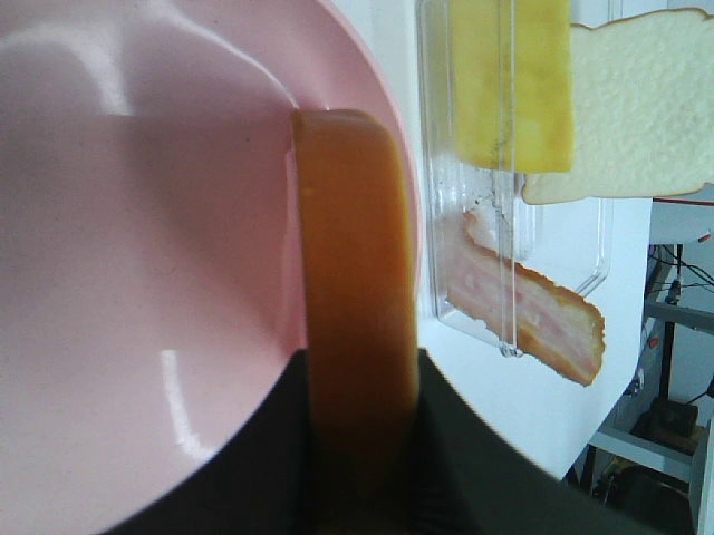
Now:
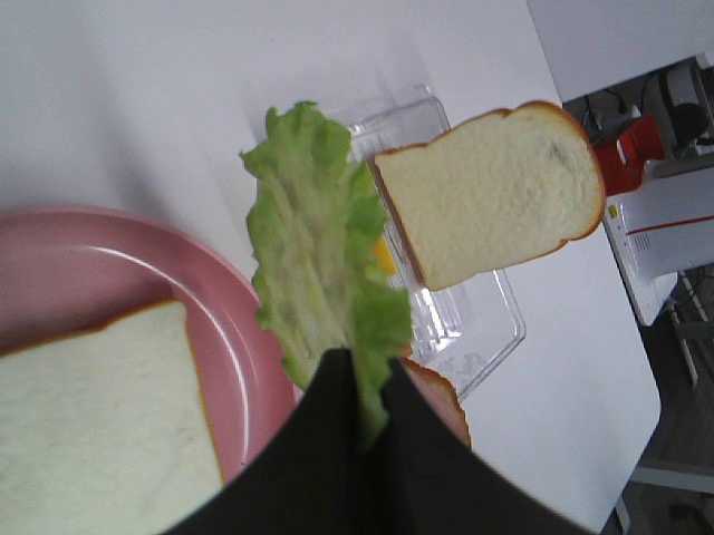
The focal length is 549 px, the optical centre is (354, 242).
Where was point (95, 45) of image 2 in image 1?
out of view
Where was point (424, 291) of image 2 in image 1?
[516, 201]
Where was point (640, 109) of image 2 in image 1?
hidden
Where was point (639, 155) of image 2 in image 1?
hidden
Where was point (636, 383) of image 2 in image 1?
[628, 343]
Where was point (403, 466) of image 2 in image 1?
on the gripper
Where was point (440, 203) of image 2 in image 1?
[582, 104]
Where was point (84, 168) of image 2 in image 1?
out of view
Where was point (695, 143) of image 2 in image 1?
hidden
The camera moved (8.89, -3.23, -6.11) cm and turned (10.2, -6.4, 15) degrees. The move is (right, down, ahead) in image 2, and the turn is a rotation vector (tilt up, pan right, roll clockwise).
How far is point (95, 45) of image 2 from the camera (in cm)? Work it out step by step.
Match in image 1: out of view, so can't triangulate
Depth: about 28.3 cm
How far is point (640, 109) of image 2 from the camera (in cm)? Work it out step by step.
Match in image 1: hidden, so can't triangulate
Depth: about 257.2 cm
